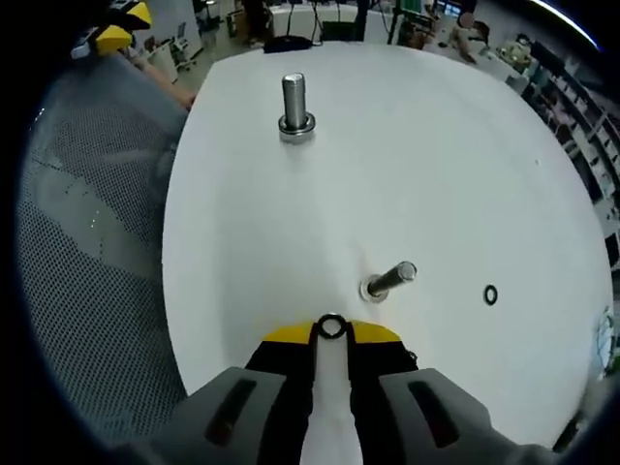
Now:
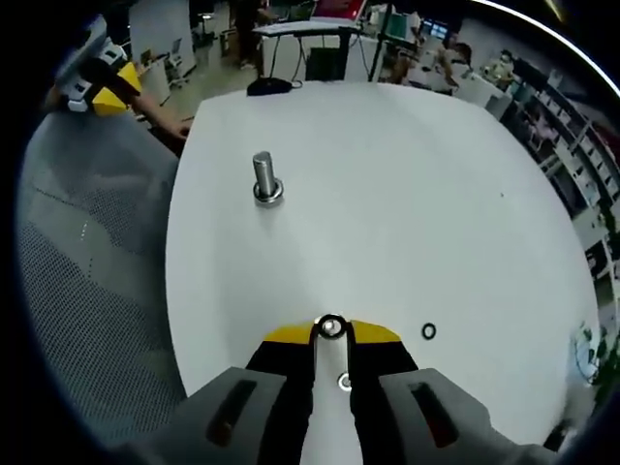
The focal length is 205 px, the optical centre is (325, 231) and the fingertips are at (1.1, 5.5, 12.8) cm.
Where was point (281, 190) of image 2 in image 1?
[312, 124]
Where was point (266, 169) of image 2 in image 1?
[297, 91]
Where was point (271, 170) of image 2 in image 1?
[303, 98]
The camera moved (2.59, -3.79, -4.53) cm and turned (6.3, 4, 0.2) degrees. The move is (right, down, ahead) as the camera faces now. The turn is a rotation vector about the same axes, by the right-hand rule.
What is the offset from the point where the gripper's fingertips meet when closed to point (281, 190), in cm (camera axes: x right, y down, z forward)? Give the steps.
Same point in image 1: (312, 124)
Lens distortion: too large to triangulate
Depth by eye ≈ 23.8 cm
Right of the camera ≈ -5.2 cm
Down from the camera ≈ -5.0 cm
Offset = (right, down, depth) − fingertips = (-5.2, -5.0, 23.8) − (1.1, 5.5, 12.8) = (-6.3, -10.5, 11.0) cm
Is that point where the fingertips would close? no
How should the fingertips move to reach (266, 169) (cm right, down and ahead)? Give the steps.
Same point in image 1: (297, 91)
Lens distortion: too large to triangulate
Depth by eye ≈ 20.2 cm
Right of the camera ≈ -6.1 cm
Down from the camera ≈ -6.6 cm
Offset = (right, down, depth) − fingertips = (-6.1, -6.6, 20.2) − (1.1, 5.5, 12.8) = (-7.2, -12.1, 7.4) cm
Is that point where the fingertips would close? no
